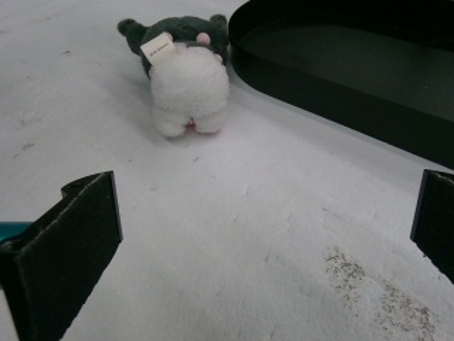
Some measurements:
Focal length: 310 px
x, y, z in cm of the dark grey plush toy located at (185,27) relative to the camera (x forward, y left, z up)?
(21.3, 3.3, 9.9)
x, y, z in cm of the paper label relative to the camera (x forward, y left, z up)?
(18.0, 4.3, 7.1)
